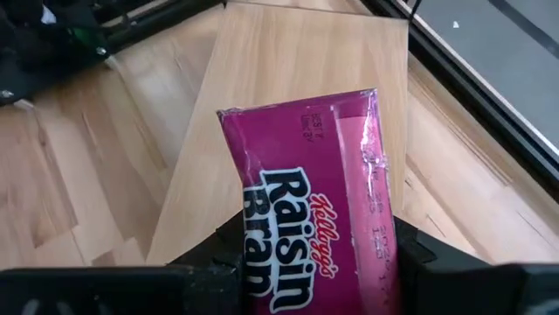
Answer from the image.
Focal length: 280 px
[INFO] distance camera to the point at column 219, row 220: 9 inches
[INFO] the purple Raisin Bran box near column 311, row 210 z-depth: 2 inches
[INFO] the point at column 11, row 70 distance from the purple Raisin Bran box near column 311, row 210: 16 inches
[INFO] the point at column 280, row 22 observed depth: 12 inches
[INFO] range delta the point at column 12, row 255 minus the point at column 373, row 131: 8 inches
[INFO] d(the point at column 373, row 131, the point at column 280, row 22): 11 inches
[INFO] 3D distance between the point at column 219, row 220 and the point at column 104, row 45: 10 inches
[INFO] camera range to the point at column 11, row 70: 12 inches
